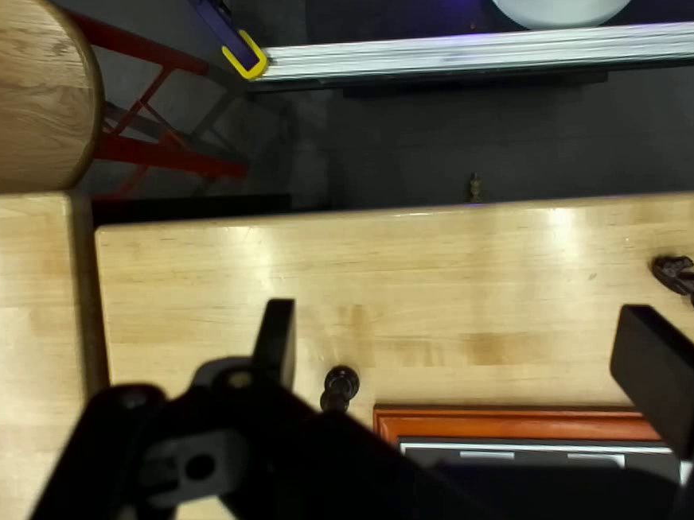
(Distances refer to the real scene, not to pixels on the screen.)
| line length point (376, 217) to point (88, 52) | 668 millimeters |
| line length point (465, 174) to point (71, 106) | 994 millimeters |
| line length point (600, 111) to point (416, 417) | 1292 millimeters |
| lens-to-point (376, 217) distance | 462 millimeters |
